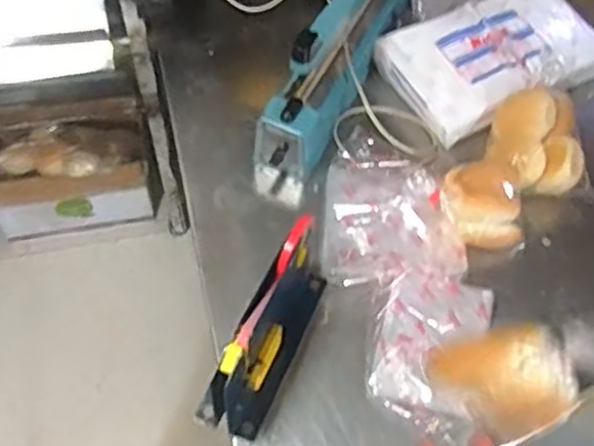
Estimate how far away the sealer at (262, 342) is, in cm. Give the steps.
Endpoints: (313, 217), (214, 426)
True size: about 25.3 cm
Size in the image = sqrt((313 - 214)^2 + (426 - 217)^2) = 231 px
Focal length: about 710 px
Distance = focal length * true size / size in the image = 710 * 25.3 / 231 = 77.8 cm
